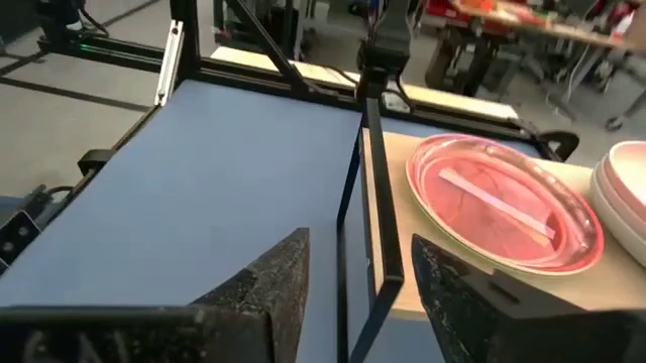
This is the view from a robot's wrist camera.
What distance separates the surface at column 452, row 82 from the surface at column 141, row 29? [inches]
Around 115.1 inches.
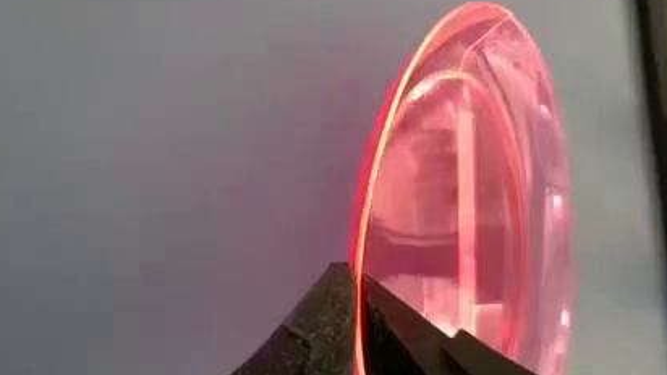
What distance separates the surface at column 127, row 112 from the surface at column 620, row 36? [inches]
Around 16.0 inches.
